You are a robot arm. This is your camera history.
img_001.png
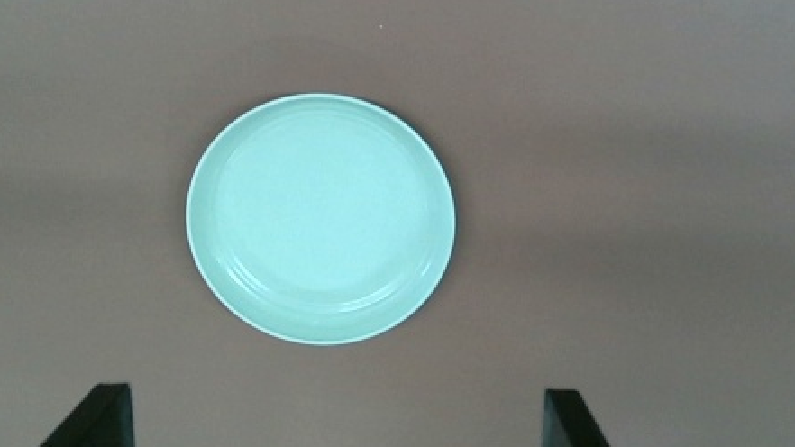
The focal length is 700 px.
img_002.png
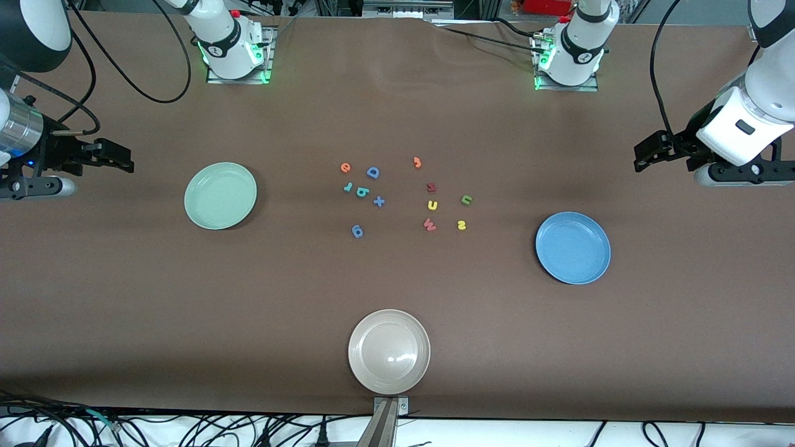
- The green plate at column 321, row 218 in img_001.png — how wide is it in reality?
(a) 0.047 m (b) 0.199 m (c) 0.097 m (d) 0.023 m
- (b)
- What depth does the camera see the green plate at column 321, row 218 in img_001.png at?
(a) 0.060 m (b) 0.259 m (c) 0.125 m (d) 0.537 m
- (d)
